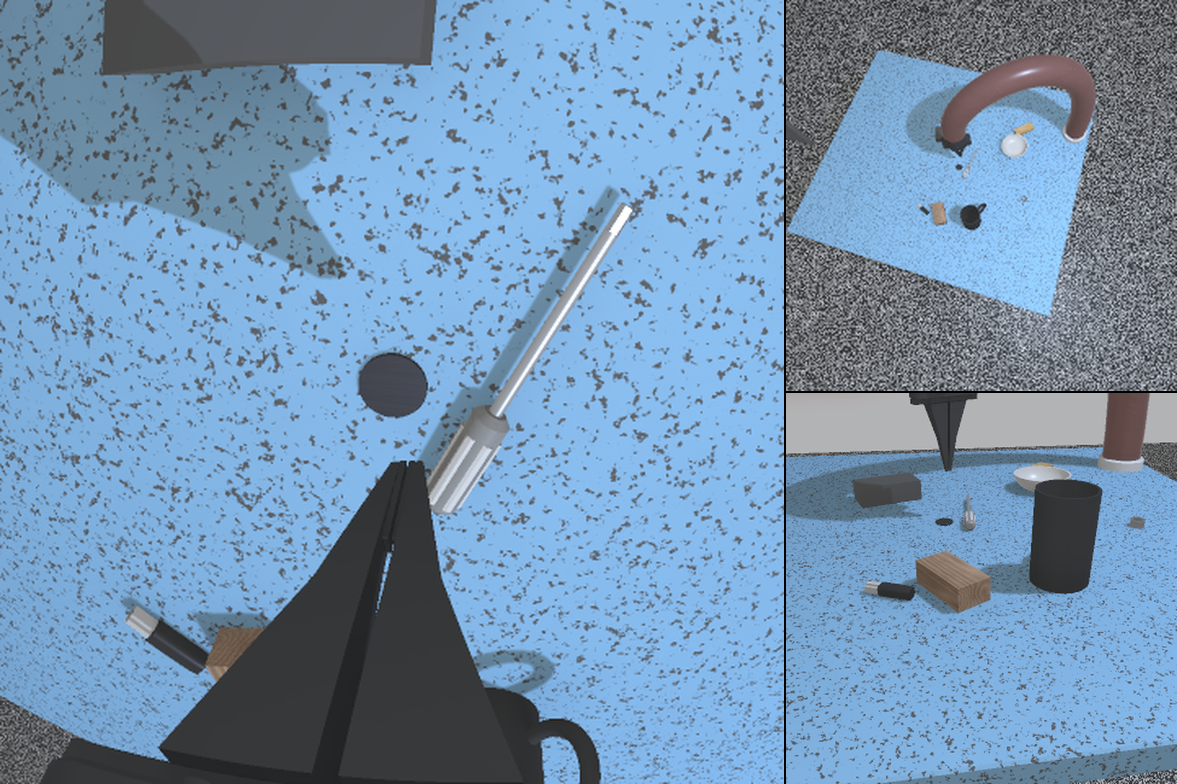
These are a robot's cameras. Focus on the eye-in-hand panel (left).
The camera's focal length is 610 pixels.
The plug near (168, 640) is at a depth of 29.9 centimeters.
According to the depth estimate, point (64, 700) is 38.3 centimeters from the camera.
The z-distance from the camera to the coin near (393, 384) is 21.9 centimeters.
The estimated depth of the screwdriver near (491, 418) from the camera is 20.7 centimeters.
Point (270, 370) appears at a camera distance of 22.6 centimeters.
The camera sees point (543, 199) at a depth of 18.3 centimeters.
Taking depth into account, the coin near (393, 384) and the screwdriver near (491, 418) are 3.7 centimeters apart.
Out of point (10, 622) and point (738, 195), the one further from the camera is point (10, 622).
